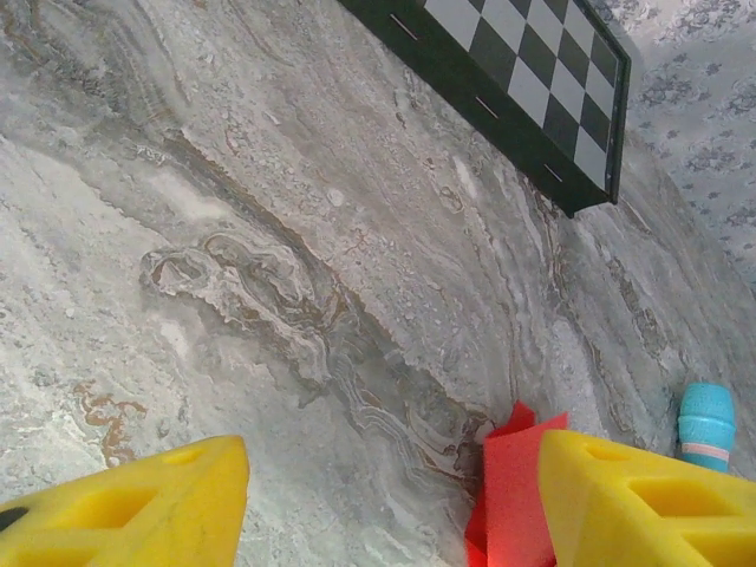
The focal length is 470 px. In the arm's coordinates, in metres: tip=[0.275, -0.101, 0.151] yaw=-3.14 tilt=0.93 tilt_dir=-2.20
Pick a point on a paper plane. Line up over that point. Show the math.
Paper plane: at (514, 484)
Where the gripper would land: (192, 430)
Error right in the image ≈ 0.195 m
Error up in the image ≈ -0.037 m
Image right, in the arm's axes = (cos(yaw), sin(yaw)) = (cos(-3.14), sin(-3.14)) = (-1.000, -0.002)
Image up, in the arm's axes = (-sin(yaw), cos(yaw)) = (0.002, -1.000)
Move = error right × image right + error up × image up = 0.195 × (-1.000, -0.002) + (-0.037) × (0.002, -1.000) = (-0.195, 0.037) m
Target = tip + move = (0.275, -0.101) + (-0.195, 0.037) = (0.080, -0.064) m
Distance to move = √((-0.195)² + 0.037²) = 0.198 m
Lined up before the move (within 0.02 m)? 0.198 ≥ 0.02, so no
